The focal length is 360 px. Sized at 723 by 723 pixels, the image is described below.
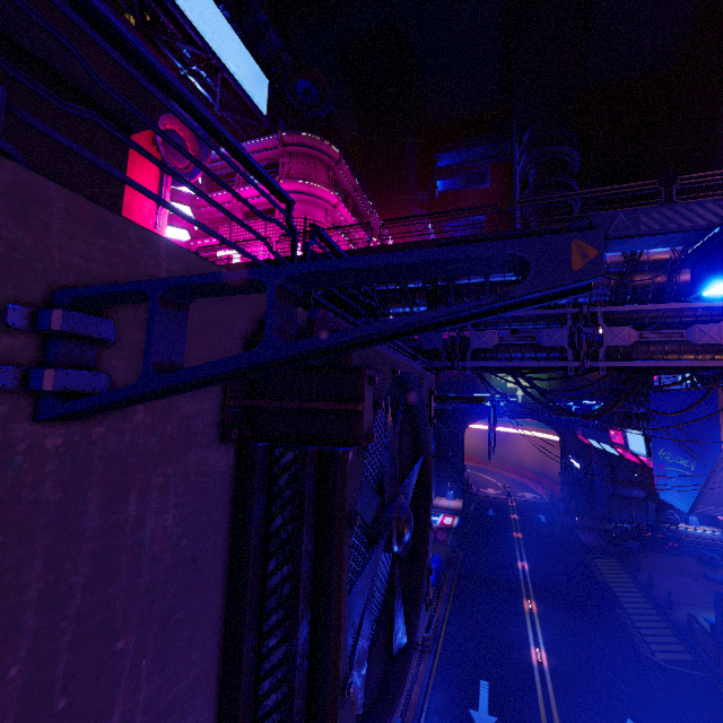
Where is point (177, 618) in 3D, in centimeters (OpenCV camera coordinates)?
(-123, 173, 243)

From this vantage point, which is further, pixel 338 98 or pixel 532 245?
pixel 338 98

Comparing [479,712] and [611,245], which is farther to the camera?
[479,712]

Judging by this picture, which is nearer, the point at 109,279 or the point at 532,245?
the point at 532,245

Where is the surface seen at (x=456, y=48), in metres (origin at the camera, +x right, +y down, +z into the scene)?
(14.92, -49.00, 56.50)

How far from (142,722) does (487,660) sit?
70.6 ft

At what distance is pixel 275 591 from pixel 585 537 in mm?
43234

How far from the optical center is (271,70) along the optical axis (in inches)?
1438

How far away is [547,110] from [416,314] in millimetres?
69425

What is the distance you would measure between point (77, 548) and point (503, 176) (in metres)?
71.4

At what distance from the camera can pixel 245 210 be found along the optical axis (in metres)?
35.2

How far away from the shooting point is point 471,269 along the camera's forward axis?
1.17 metres

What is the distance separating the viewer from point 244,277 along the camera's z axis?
135cm

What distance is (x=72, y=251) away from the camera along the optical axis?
1.83 meters

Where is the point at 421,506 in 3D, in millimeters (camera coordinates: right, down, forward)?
(1040, 2499, 6223)

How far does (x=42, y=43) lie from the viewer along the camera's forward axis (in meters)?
5.82

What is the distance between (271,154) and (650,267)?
32.9 meters

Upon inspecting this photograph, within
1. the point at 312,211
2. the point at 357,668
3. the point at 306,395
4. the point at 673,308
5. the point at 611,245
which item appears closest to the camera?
the point at 611,245

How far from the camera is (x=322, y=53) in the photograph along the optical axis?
58.2 metres

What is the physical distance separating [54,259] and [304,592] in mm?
2513

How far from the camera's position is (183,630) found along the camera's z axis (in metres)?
2.47

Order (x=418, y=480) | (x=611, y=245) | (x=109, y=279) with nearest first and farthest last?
(x=611, y=245) < (x=109, y=279) < (x=418, y=480)

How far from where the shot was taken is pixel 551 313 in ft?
49.0
